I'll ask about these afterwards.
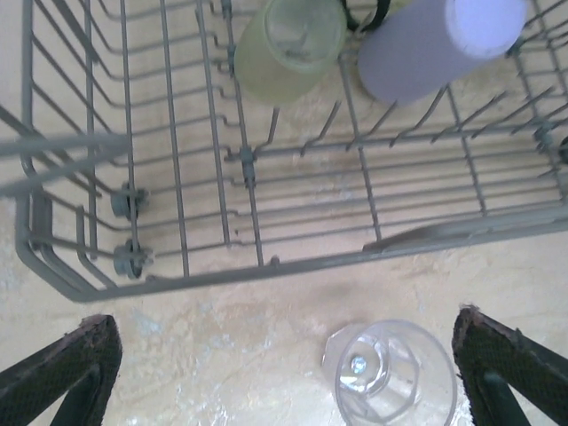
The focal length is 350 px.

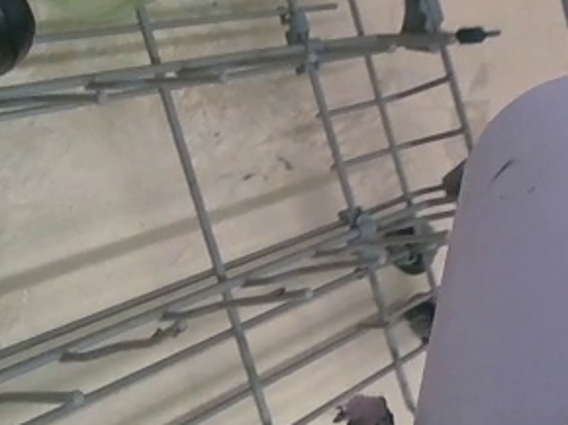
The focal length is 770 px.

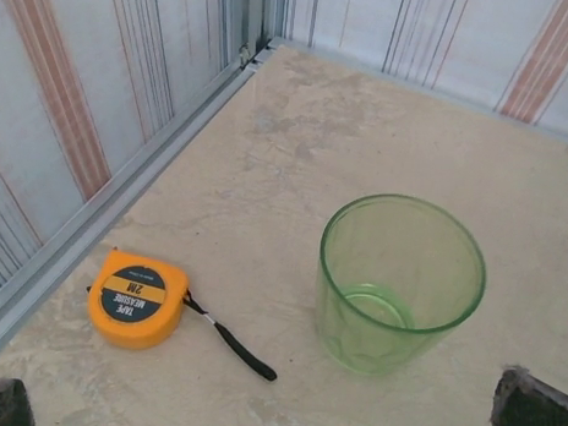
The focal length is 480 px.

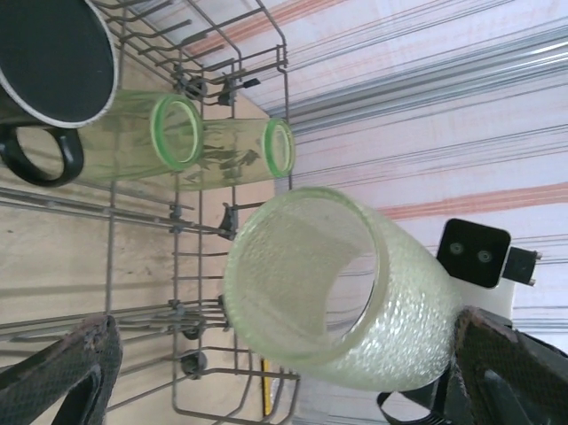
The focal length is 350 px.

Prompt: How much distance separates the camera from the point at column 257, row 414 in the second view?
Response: 16 inches

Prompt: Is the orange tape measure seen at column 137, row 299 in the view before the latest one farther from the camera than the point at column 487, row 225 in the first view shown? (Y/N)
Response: Y

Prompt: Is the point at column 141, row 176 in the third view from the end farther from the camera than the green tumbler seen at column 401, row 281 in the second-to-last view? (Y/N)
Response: Y

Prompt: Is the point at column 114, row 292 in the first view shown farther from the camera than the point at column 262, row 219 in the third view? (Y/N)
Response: N

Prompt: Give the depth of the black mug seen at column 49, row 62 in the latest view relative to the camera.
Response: 7 inches

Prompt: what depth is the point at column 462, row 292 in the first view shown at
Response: 13 inches

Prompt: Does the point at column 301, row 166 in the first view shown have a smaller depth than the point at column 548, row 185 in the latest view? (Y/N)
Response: Y

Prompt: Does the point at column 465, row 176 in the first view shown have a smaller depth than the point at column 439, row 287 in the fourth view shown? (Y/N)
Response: N

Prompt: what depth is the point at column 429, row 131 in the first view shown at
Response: 15 inches

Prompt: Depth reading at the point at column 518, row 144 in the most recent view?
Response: 25 inches

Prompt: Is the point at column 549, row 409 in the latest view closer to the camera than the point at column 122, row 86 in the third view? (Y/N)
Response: Y

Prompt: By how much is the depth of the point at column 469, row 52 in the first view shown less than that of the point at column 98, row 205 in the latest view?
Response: 5 inches

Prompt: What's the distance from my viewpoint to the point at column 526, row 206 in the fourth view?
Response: 24 inches

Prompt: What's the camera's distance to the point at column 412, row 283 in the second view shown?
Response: 19 inches

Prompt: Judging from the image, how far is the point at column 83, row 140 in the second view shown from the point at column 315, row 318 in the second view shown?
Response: 6 inches

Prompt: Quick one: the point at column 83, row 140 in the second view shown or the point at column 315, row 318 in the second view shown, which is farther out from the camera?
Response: the point at column 315, row 318 in the second view shown

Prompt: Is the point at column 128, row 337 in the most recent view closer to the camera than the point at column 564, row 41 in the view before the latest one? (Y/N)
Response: Y

